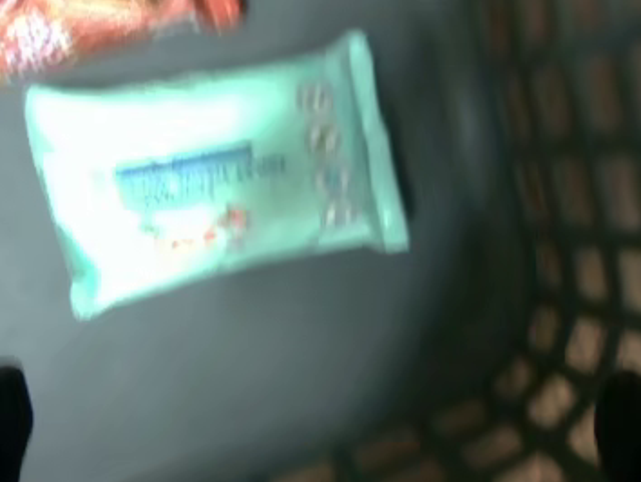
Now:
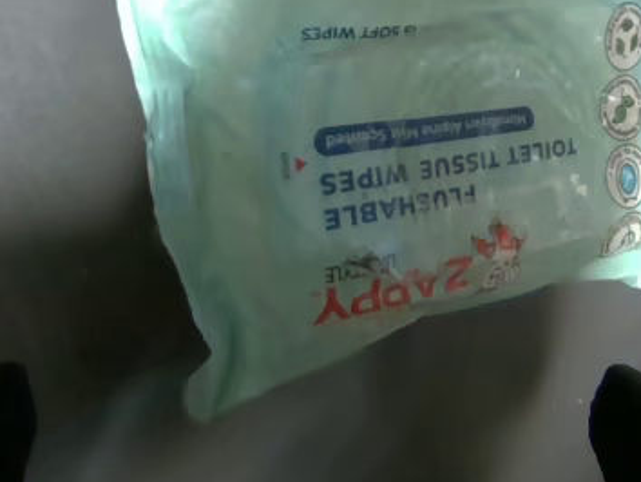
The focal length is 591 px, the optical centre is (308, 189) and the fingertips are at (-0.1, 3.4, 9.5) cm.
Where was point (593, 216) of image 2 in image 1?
[305, 202]
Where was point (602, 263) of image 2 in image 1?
[334, 234]
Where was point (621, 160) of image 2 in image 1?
[327, 167]
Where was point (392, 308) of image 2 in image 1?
[176, 255]
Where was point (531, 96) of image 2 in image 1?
[251, 134]
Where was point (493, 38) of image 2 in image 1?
[222, 107]
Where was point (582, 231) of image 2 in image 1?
[298, 212]
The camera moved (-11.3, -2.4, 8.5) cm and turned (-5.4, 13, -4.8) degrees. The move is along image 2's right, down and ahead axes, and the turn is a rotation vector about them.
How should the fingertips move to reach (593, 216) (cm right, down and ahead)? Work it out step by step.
Match in image 1: (305, 202)
Lens distortion: small
With the camera's turn undone = (305, 202) rotated by (5.4, -13, 4.8) degrees = (170, 140)
Disparity in x = 170 − 593 = -423 px
Pixels from centre = 170 − 308 = -138 px
Depth = (focal length × move right − pixels from centre × move ahead) / disparity = (591 × (-11.3) − (-138) × 8.5) / (-423) = (-6678.3 − (-1173)) / (-423) = -5505.3 / (-423) = 13.0 cm
Right of the camera = (x − centre x) × depth / focal length = (593 − 308) × 13.0 / 591 = 6.3 cm
Down from the camera = (y − centre y) × depth / focal length = (216 − 189) × 13.0 / 591 = 0.6 cm
From the fingertips = (right, down, depth) − fingertips = (6.3, 0.6, 13.0) − (-0.1, 3.4, 9.5) = (6.4, -2.8, 3.5) cm
Is that point where the fingertips would close? no
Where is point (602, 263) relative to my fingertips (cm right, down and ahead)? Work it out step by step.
Match in image 1: (334, 234)
Lens distortion: small
With the camera's turn undone = (334, 234) rotated by (5.4, -13, 4.8) degrees = (197, 175)
Disparity in x = 197 − 602 = -405 px
Pixels from centre = 197 − 308 = -111 px
Depth = (focal length × move right − pixels from centre × move ahead) / disparity = (591 × (-11.3) − (-111) × 8.5) / (-405) = (-6678.3 − (-943.5)) / (-405) = -5734.8 / (-405) = 14.2 cm
Right of the camera = (x − centre x) × depth / focal length = (602 − 308) × 14.2 / 591 = 7.1 cm
Down from the camera = (y − centre y) × depth / focal length = (263 − 189) × 14.2 / 591 = 1.8 cm
From the fingertips = (right, down, depth) − fingertips = (7.1, 1.8, 14.2) − (-0.1, 3.4, 9.5) = (7.2, -1.6, 4.7) cm
Is that point where the fingertips would close? no
